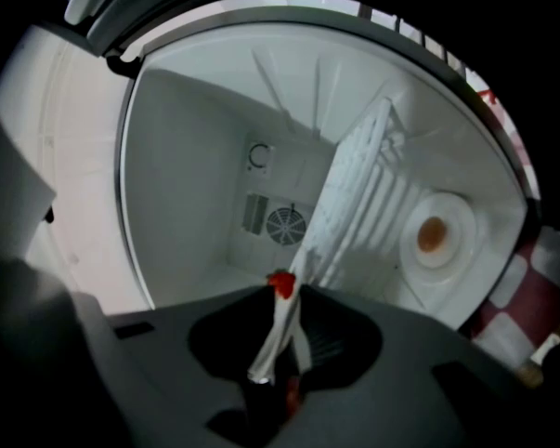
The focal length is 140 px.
What is the depth value of the spot at <391, 217>? Give it in centimeters. Digits only. Answer: 23.0
From the camera's viewpoint, is the spot at <371, 219> closer in than the spot at <170, 240>? Answer: No.
Depth reading at the spot at <175, 139>? Give it in centimeters. Digits only. Answer: 11.2
Estimate depth: the spot at <404, 244>. Give it in centimeters. Digits only. Answer: 21.5
Depth of the spot at <361, 220> from the viewer? Give it in centimeters. Digits only. Answer: 24.3
Say whether the spot at <257, 129> is located less than 30 centimetres from the camera that shot this. Answer: Yes.
